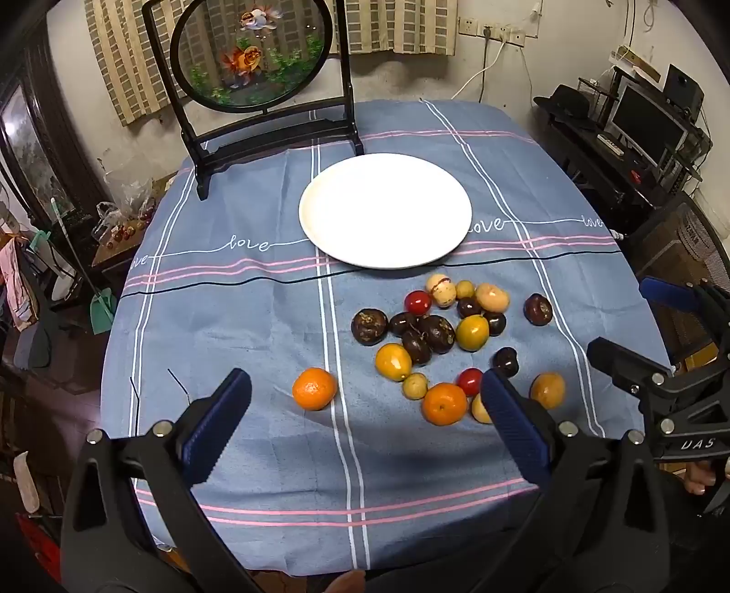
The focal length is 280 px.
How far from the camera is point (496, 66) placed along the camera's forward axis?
863mm

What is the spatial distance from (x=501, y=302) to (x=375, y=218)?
0.222 metres

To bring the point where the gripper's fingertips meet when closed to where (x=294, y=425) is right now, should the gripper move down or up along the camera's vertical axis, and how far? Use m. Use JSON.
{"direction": "down", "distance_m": 0.112}

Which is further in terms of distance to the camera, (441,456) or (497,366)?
(497,366)

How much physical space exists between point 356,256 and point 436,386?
0.196 m

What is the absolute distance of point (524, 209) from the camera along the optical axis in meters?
0.414

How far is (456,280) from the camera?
1.180ft

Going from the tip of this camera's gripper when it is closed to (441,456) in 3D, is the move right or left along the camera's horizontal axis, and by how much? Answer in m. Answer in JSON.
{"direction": "right", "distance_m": 0.079}

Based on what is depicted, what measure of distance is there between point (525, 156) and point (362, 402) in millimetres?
584

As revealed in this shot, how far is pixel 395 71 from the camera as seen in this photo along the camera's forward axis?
0.920 m

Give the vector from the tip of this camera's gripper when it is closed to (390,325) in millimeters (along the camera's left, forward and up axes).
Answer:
(-30, 188, -7)

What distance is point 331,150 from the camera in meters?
0.546

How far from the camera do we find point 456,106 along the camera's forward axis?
611 mm

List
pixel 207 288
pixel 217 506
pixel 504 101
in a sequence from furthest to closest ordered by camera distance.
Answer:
1. pixel 504 101
2. pixel 207 288
3. pixel 217 506

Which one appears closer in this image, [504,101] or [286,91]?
[286,91]

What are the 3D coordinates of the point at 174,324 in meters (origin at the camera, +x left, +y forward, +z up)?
(0.276, 0.338, -0.051)

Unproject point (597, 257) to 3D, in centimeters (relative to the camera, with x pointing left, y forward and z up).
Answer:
(-39.7, 35.2, 5.4)

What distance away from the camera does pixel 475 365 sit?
0.980 feet

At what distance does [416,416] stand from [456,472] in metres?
0.078

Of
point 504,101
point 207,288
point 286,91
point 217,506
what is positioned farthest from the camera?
point 504,101

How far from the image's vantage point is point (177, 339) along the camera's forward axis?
1.071 feet

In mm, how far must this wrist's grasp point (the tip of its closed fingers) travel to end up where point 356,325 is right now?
189

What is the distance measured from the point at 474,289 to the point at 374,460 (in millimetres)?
233

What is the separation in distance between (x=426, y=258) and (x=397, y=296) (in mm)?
60

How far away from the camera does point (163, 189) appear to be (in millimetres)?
1001

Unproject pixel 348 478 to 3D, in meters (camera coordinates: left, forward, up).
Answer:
(0.017, 0.237, -0.192)

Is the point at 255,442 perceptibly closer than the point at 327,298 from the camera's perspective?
Yes
